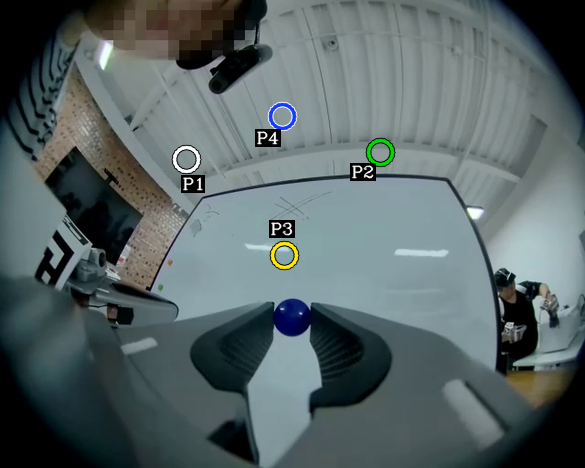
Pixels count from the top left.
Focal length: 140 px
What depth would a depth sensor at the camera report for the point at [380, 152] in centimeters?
121.0 centimetres.
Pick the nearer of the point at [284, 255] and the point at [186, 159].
The point at [284, 255].
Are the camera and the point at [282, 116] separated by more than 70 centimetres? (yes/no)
Yes.
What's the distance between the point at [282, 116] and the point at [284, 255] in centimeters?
156.5 centimetres.
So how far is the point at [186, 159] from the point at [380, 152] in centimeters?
267.2 centimetres.
